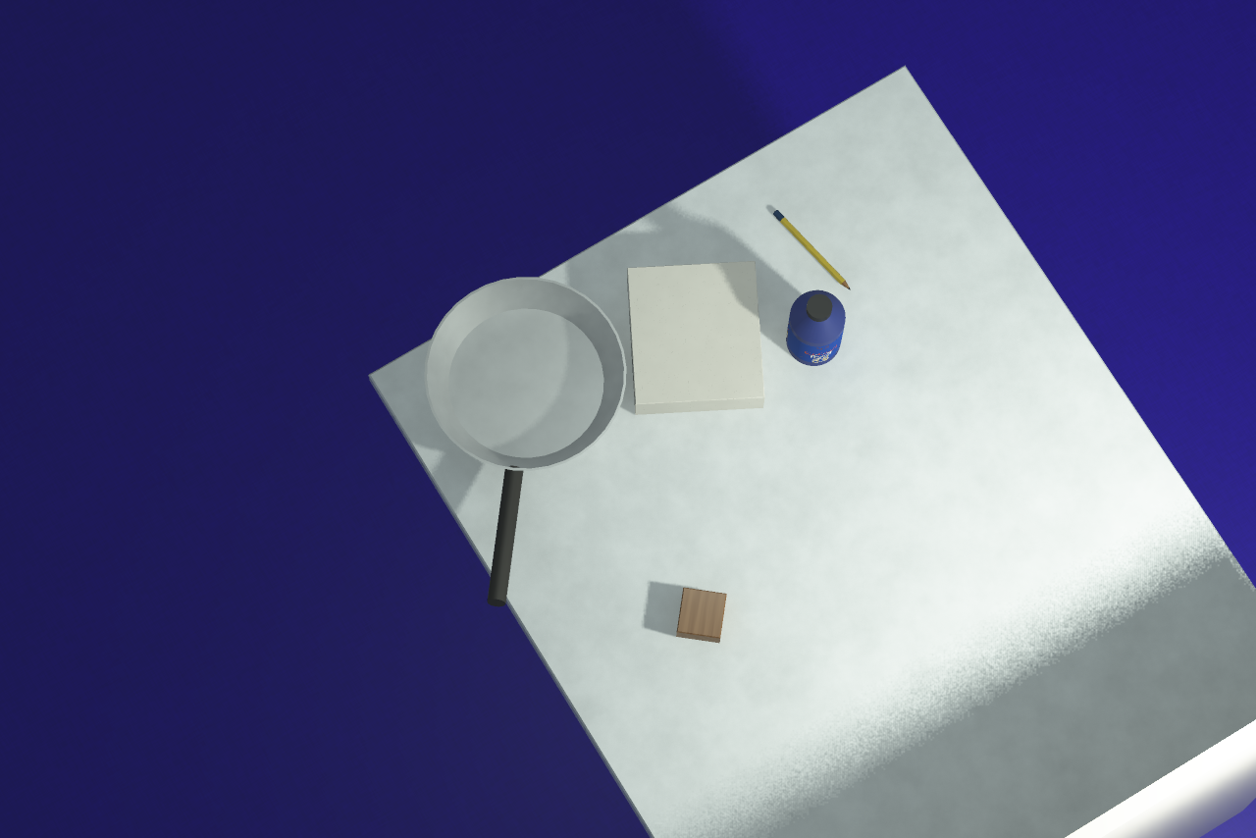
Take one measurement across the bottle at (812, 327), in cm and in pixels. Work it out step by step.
Physical size ≈ 6.4 cm
Edges: (788, 323), (842, 332)
Apparent size = sqrt((842 - 788)^2 + (332 - 323)^2) = 55 px
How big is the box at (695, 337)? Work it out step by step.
Physical size ≈ 17.9 cm
Edges: (691, 264), (700, 410)
Apparent size = sqrt((700 - 691)^2 + (410 - 264)^2) = 146 px
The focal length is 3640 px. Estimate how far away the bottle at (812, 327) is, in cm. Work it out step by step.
Distance = focal length * physical size / apparent size = 3640 * 6.4 / 55 = 423.6 cm
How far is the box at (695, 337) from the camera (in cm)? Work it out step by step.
Distance = focal length * physical size / apparent size = 3640 * 17.9 / 146 = 446.3 cm
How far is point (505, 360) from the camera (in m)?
4.36
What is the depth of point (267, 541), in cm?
505.7
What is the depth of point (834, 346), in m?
4.32
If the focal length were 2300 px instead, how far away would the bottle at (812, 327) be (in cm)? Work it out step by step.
Distance = focal length * physical size / apparent size = 2300 * 6.4 / 55 = 267.6 cm
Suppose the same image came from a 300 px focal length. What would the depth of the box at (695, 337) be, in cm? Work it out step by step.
Distance = focal length * physical size / apparent size = 300 * 17.9 / 146 = 36.8 cm
